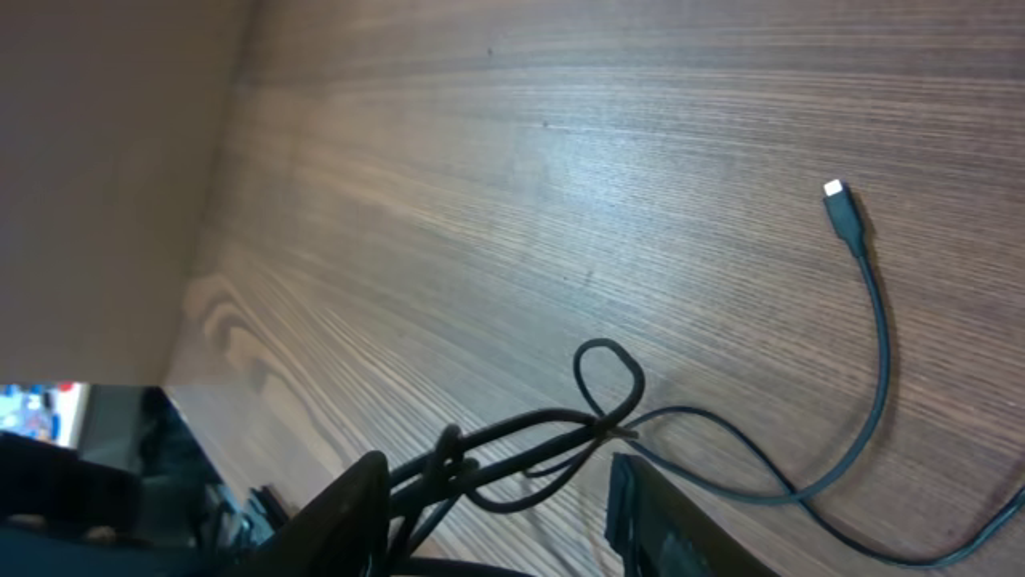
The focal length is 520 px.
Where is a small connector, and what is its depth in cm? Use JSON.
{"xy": [841, 209], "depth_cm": 25.6}
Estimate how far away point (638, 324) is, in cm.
32.3
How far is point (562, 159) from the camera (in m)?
0.374
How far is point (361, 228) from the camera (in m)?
0.531
